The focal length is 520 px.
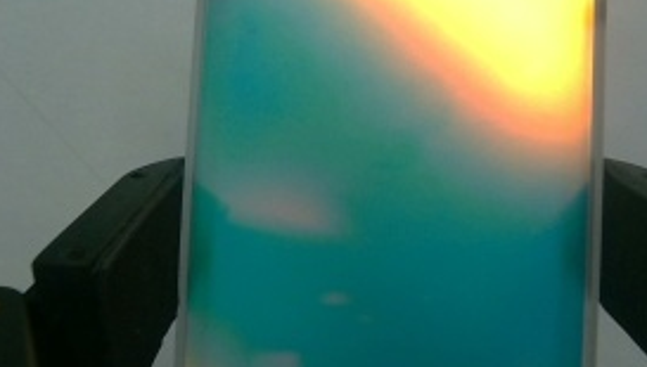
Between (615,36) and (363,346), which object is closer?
(363,346)

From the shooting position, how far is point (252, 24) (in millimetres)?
86

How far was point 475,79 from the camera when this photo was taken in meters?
0.083

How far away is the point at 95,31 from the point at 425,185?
0.216m

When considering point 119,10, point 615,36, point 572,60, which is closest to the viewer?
point 572,60

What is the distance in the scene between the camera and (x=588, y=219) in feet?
0.267

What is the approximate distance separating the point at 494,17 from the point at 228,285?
6.1 cm

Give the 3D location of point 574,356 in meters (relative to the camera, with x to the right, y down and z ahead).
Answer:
(0.040, 0.027, 0.081)

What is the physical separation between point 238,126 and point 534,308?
0.056m

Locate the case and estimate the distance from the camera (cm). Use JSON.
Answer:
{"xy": [394, 174], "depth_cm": 8.3}

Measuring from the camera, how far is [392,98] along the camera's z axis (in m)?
0.084

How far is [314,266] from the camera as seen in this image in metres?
0.083

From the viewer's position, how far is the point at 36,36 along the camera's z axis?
0.815ft

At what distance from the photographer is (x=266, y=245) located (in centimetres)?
8.4

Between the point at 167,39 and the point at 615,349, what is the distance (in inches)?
8.51

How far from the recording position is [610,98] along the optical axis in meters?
0.193

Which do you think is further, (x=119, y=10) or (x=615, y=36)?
(x=119, y=10)

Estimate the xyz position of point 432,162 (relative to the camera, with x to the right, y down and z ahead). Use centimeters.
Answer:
(1.8, -0.3, 8.3)
